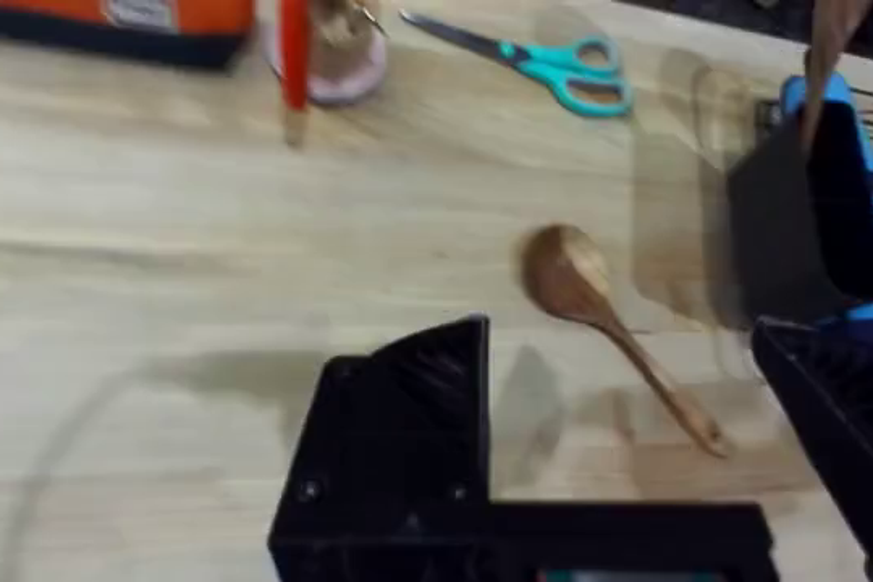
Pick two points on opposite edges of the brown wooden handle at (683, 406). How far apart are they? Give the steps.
Physical span ≈ 14.8 cm
Opposite edges: (610, 326), (728, 455)
Apparent span = √((728 − 610)² + (455 − 326)²) = 175 px
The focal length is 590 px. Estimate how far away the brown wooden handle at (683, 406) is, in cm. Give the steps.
Depth = focal length × physical span / apparent span = 590 × 14.8 / 175 = 49.9 cm
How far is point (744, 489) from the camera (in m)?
0.492
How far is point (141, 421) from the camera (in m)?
0.355
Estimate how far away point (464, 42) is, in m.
0.492
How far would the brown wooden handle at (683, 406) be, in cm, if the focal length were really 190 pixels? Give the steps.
Depth = focal length × physical span / apparent span = 190 × 14.8 / 175 = 16.1 cm
